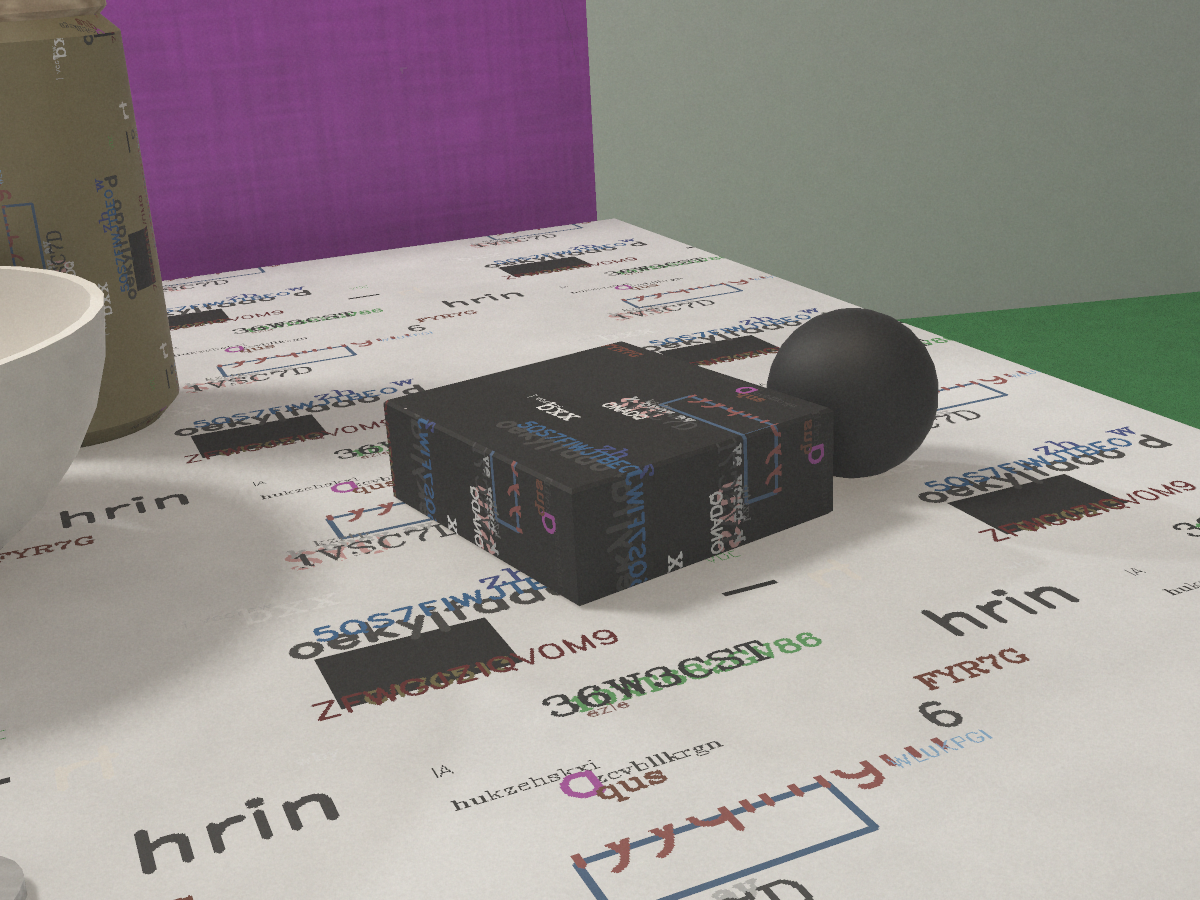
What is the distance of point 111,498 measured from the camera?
14.40 inches

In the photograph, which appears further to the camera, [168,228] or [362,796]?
[168,228]

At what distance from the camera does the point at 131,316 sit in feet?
1.317

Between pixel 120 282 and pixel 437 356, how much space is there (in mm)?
116

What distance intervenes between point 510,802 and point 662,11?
348.5 cm

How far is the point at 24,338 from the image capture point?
36.2 centimetres

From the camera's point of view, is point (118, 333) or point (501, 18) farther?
point (501, 18)

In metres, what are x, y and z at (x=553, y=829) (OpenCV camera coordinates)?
(-0.007, 0.060, 0.220)

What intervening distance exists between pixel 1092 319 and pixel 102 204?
3.723 metres

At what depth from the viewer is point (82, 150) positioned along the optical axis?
0.379 meters

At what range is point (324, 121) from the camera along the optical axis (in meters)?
0.668

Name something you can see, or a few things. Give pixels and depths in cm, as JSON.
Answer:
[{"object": "box", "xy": [610, 465], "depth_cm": 29.5}]

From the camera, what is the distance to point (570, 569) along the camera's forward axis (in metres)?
0.290

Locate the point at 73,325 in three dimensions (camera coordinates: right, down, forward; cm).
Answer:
(-11.5, -2.7, 30.1)

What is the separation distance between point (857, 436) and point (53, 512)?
20.6 cm

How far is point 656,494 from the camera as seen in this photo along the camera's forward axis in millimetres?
297

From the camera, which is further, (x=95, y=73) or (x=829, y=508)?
(x=95, y=73)

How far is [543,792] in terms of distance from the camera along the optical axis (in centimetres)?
23.0
